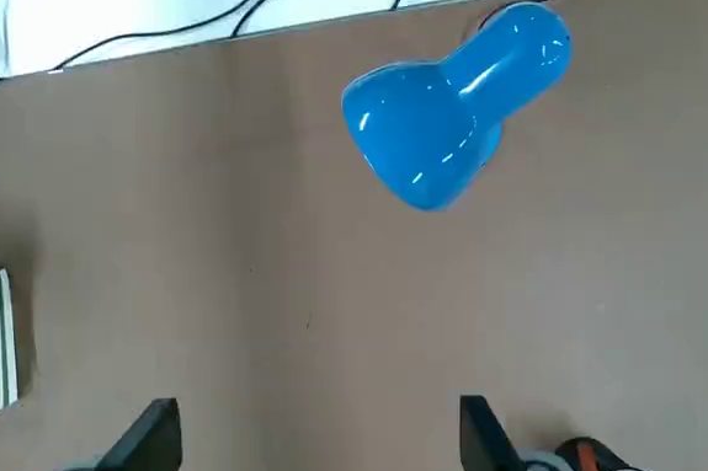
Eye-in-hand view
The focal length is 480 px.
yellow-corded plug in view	no
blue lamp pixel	<453, 121>
